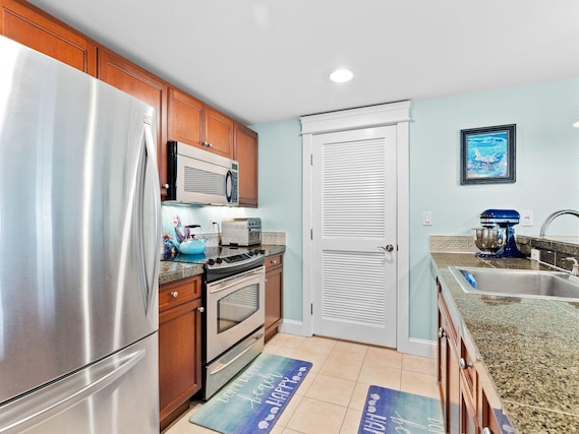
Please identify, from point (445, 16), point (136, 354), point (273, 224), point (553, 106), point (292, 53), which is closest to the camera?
point (136, 354)

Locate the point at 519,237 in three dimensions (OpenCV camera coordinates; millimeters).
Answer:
(1713, 151, 2085)

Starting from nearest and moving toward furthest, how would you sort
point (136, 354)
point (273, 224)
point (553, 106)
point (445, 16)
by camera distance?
point (136, 354)
point (445, 16)
point (553, 106)
point (273, 224)

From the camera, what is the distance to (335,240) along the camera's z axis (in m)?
2.77

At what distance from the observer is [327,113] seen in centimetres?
276

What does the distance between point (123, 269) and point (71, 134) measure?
1.66 feet

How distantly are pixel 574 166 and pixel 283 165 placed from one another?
2.38 metres

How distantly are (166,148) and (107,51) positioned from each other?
0.62 meters

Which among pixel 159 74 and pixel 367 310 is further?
pixel 367 310

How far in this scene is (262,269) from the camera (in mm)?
2470

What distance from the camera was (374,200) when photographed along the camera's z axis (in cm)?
262

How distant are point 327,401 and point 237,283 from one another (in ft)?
3.21

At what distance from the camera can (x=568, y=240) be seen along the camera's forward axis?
160cm

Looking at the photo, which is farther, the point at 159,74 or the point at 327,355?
the point at 327,355

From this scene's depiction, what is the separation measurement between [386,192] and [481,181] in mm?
747

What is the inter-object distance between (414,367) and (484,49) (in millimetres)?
2291

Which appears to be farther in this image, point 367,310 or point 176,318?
point 367,310

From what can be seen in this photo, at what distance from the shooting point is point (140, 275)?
1215mm

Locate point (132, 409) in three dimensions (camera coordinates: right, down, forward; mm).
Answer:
(-629, 775, 1180)

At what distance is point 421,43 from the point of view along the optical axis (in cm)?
166

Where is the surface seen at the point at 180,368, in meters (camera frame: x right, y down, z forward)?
(-0.62, 0.87, 1.68)

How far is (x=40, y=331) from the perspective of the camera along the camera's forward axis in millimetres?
872

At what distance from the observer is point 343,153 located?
2.75m
